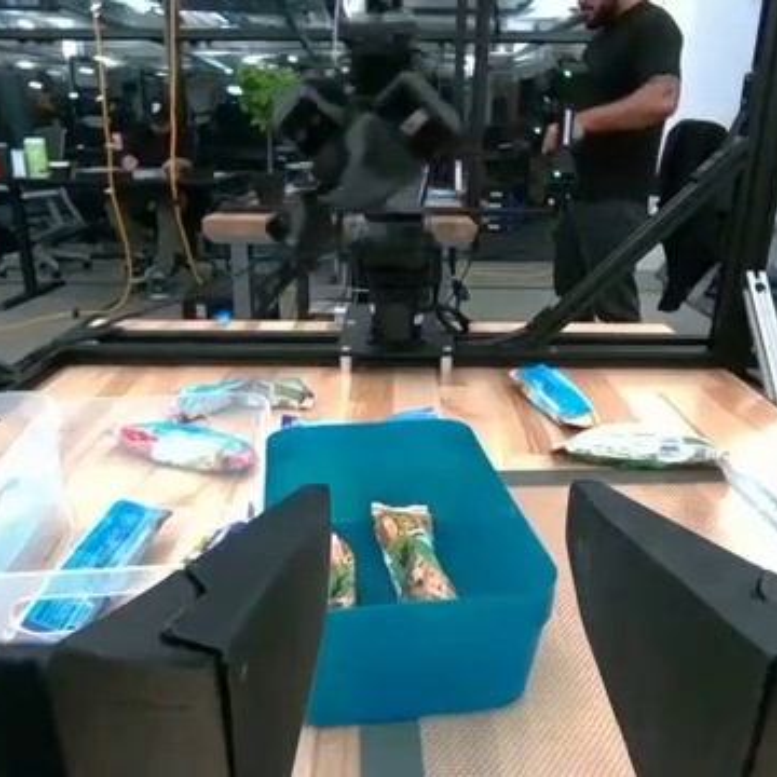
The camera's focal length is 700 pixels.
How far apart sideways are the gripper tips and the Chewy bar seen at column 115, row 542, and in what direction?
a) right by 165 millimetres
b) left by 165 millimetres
b
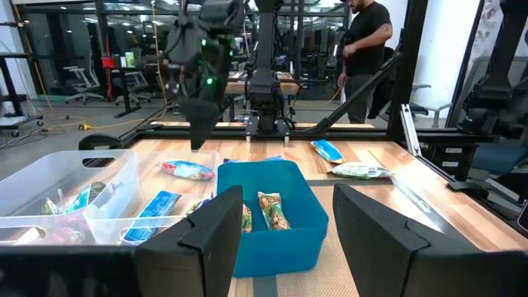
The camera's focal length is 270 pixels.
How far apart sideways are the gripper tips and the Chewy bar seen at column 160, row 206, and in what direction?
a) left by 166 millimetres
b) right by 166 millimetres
a
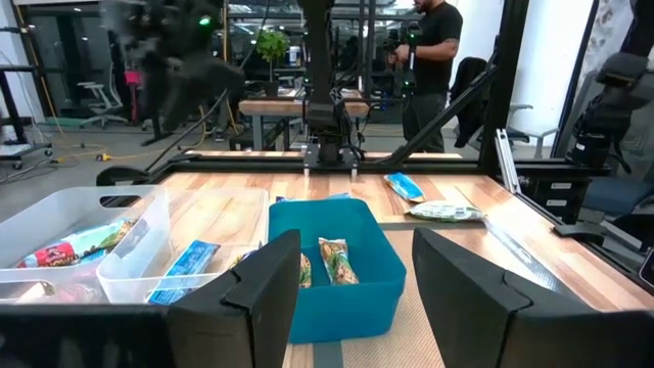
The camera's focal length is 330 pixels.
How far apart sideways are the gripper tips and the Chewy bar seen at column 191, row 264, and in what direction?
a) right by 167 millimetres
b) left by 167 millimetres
b
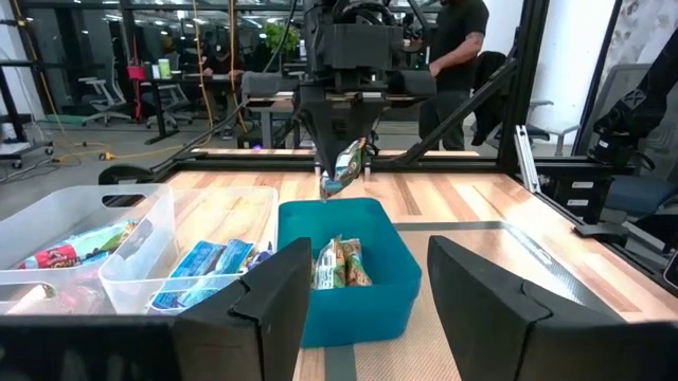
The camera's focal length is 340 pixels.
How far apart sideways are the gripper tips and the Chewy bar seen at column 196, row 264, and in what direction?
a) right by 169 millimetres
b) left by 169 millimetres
b
